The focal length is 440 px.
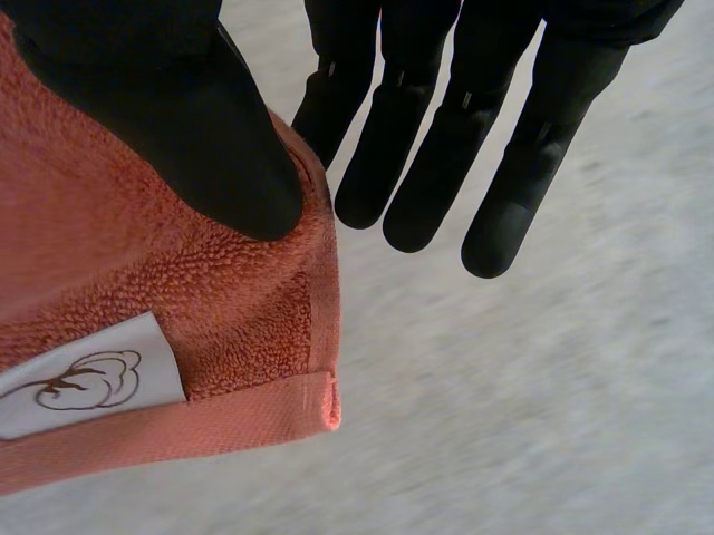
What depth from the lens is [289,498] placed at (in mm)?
502

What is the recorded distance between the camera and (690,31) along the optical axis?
69.3 cm

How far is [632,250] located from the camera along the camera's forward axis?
634 mm

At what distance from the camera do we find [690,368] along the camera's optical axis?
638mm

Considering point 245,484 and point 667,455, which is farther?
point 667,455

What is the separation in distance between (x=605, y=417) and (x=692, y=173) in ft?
1.308

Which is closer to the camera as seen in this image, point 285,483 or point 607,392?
point 285,483

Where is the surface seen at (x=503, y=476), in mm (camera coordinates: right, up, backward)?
(194, -274, -561)

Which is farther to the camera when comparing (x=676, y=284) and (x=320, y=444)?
(x=676, y=284)

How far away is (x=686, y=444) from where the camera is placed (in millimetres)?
625

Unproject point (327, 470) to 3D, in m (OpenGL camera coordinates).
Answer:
(-0.030, -0.243, -0.514)

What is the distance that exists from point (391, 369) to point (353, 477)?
0.134 metres

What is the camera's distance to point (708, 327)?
0.652 m

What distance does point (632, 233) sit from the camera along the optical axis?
0.636 metres

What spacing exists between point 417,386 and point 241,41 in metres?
0.477

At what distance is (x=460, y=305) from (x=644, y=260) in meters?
0.301

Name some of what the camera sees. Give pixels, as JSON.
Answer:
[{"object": "towel", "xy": [134, 301]}, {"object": "white label", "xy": [78, 390]}]

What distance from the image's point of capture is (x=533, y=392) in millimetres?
580
